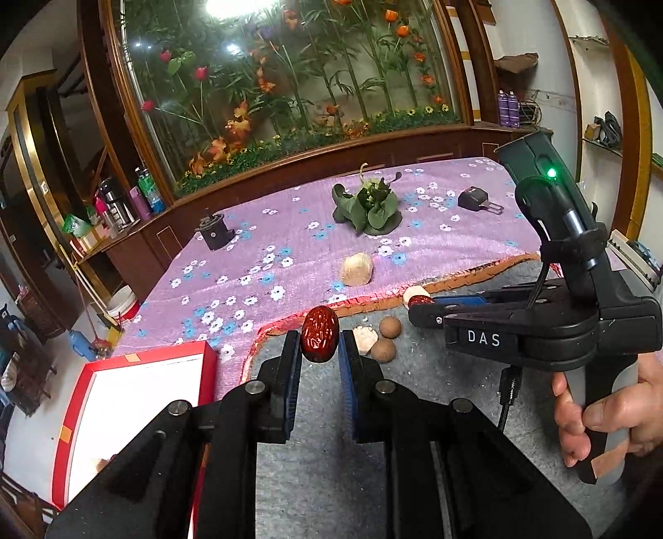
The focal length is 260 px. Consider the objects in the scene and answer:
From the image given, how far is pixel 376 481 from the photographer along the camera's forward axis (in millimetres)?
135

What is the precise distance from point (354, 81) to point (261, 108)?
0.50 meters

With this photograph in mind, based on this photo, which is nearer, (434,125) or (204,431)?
(204,431)

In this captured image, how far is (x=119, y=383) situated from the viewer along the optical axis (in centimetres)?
25.8

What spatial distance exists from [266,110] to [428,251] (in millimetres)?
1196

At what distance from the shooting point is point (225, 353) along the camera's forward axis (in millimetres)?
284

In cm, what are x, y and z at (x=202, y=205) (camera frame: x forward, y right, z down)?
(130.3, -65.7, -37.3)

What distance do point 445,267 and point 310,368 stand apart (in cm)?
19.7

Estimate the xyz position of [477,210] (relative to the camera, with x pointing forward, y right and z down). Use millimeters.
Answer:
(372, 274, -107)

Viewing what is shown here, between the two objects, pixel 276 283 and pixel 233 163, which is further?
pixel 233 163

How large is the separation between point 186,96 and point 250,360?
1.43 meters

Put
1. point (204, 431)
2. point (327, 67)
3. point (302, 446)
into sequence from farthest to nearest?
point (327, 67) → point (302, 446) → point (204, 431)

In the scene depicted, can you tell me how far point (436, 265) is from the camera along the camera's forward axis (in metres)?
0.29

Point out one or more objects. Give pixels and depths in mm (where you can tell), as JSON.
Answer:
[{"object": "red box", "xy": [82, 398]}, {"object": "red date", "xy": [318, 333], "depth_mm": 116}]

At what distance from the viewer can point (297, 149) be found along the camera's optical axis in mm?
1234

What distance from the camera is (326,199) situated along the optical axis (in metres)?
0.56

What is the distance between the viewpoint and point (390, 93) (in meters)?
1.09

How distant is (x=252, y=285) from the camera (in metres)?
0.38
